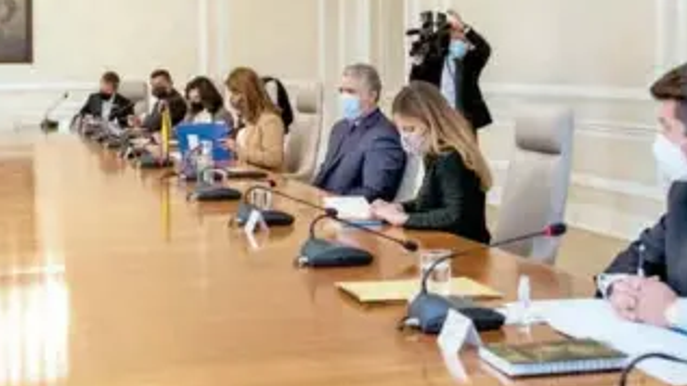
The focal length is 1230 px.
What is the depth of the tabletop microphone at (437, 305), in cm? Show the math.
Opposite edges: (399, 327), (565, 224)
Real size across the line of sight ~ 30.0 cm
Size in the image = sqrt((565 - 399)**2 + (327 - 224)**2) = 195 px
Depth = focal length * real size / size in the image = 1230 * 30.0 / 195 = 189.2 cm
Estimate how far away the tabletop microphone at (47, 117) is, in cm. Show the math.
Opposite edges: (62, 92), (48, 132)
Real size across the line of sight ~ 37.6 cm
Size in the image = sqrt((62 - 48)**2 + (132 - 92)**2) = 42 px
Depth = focal length * real size / size in the image = 1230 * 37.6 / 42 = 1101.1 cm
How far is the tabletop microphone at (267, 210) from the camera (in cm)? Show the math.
Opposite edges: (238, 206), (334, 211)
Real size across the line of sight ~ 25.4 cm
Size in the image = sqrt((334 - 238)**2 + (211 - 206)**2) = 96 px
Depth = focal length * real size / size in the image = 1230 * 25.4 / 96 = 325.4 cm
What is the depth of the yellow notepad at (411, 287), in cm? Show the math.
Opposite edges: (345, 293), (490, 286)
Real size across the line of sight ~ 26.2 cm
Size in the image = sqrt((490 - 345)**2 + (293 - 286)**2) = 145 px
Depth = focal length * real size / size in the image = 1230 * 26.2 / 145 = 222.2 cm
